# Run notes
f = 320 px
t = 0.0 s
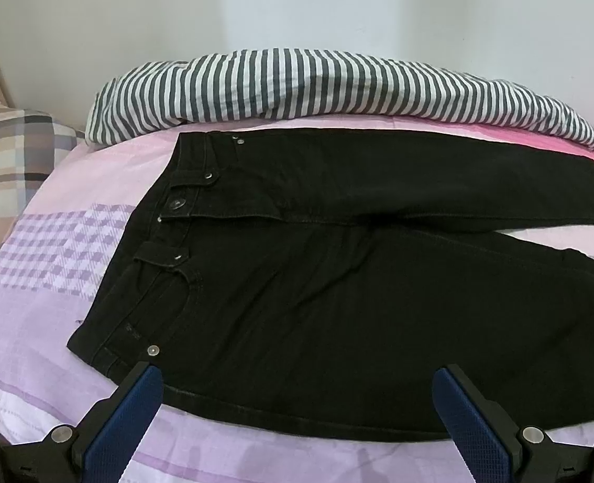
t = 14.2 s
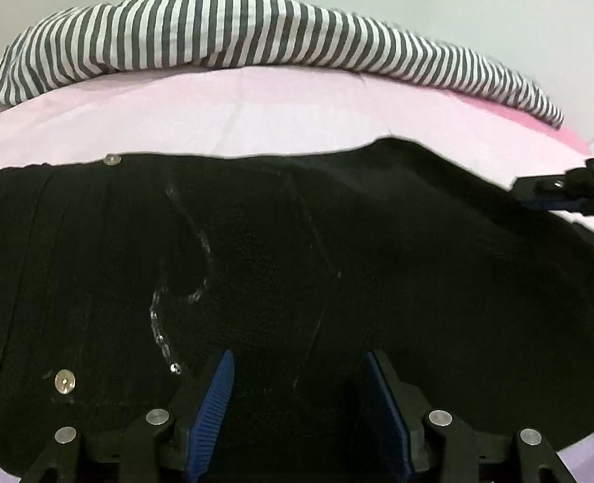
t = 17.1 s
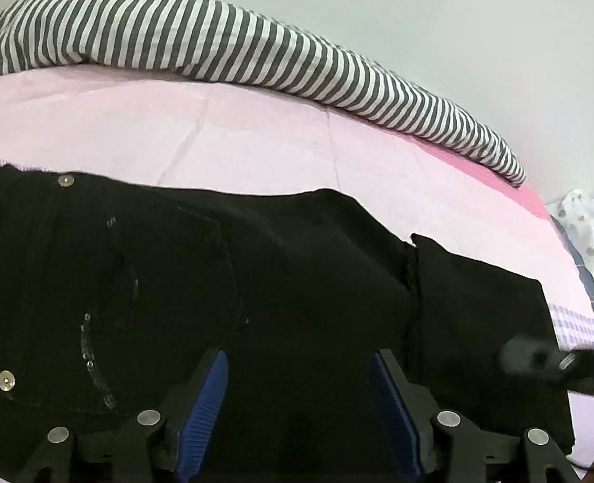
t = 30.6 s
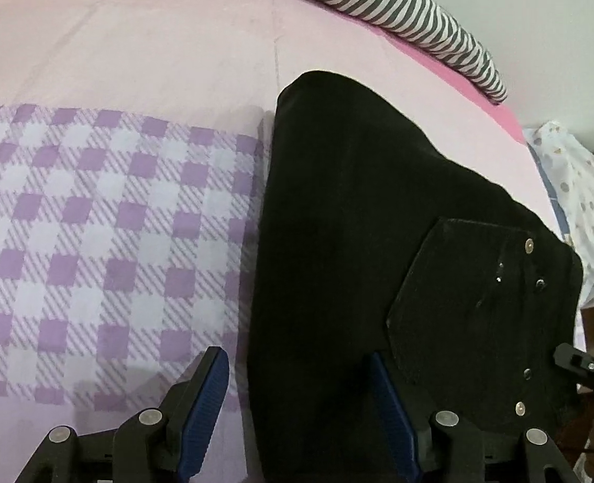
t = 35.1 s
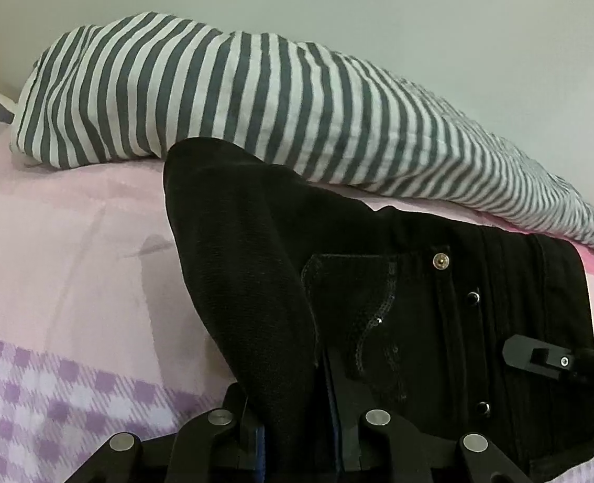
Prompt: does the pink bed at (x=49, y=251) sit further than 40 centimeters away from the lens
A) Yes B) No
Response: B

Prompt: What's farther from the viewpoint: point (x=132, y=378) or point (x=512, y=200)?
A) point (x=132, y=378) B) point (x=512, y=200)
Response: B

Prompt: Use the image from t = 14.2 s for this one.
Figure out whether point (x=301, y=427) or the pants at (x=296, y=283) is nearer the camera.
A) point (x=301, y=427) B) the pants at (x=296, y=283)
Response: A

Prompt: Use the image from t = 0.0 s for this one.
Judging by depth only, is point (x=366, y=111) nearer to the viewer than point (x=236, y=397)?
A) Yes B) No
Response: B

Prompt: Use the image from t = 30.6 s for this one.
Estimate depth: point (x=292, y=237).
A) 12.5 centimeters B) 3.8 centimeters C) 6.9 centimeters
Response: A

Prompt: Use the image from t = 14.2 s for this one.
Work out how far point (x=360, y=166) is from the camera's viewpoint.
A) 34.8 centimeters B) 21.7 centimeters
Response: B

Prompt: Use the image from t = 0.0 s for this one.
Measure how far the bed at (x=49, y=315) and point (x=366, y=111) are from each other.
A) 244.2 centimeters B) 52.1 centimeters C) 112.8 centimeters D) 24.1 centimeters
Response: B

